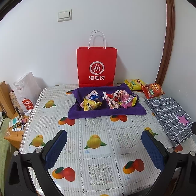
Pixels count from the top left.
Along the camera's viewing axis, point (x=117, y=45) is 56.2 cm out.
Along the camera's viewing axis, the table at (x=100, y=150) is 29.9 cm out.
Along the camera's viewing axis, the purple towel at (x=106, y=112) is 42.5 cm out.
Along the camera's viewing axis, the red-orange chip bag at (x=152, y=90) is 56.7 cm out.
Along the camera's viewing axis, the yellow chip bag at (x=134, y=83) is 61.9 cm out.
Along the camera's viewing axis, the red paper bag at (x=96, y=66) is 51.9 cm out.
